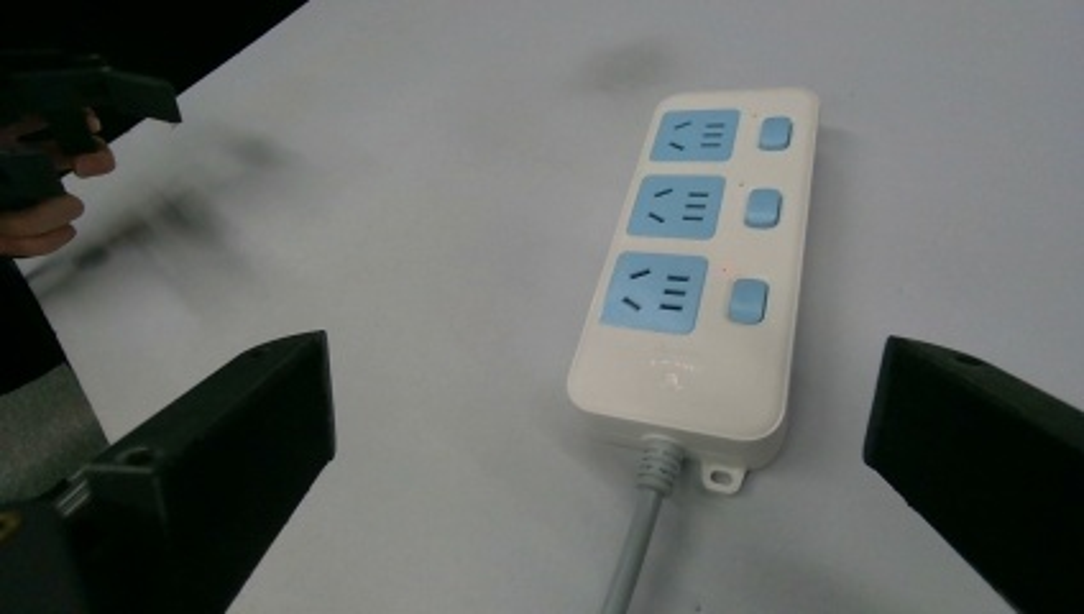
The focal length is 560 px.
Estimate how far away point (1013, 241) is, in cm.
20.3
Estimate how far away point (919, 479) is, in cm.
8.2
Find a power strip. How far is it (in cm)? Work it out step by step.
Location: (678, 377)
Edges: (602, 274), (798, 295)
Apparent size = sqrt((798 - 602)^2 + (295 - 274)^2) = 197 px
Real size: about 6.9 cm
Distance = focal length * real size / apparent size = 560 * 6.9 / 197 = 19.6 cm
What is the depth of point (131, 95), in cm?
33.4
